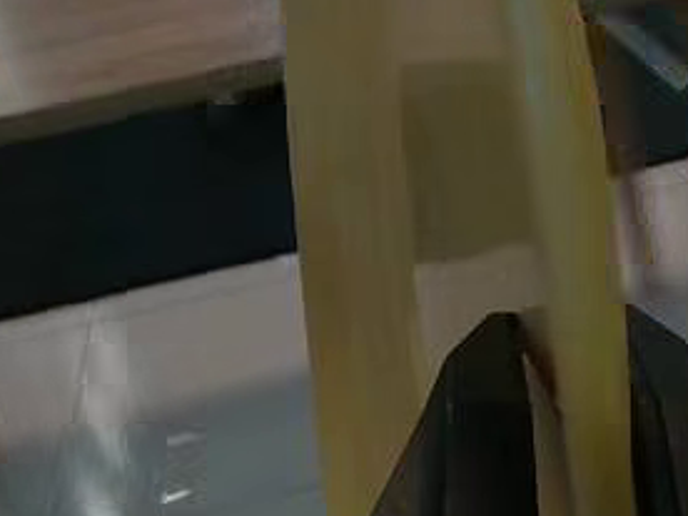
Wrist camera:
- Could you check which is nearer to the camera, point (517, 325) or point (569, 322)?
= point (569, 322)
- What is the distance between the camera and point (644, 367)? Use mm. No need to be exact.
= 79
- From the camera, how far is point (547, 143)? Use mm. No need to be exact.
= 71
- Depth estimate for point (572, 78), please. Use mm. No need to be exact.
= 69
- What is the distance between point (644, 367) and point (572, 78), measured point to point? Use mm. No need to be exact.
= 25
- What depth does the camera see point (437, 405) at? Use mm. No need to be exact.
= 83
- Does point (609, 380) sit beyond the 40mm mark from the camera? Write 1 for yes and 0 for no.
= 1
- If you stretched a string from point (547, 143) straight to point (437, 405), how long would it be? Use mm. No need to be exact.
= 24
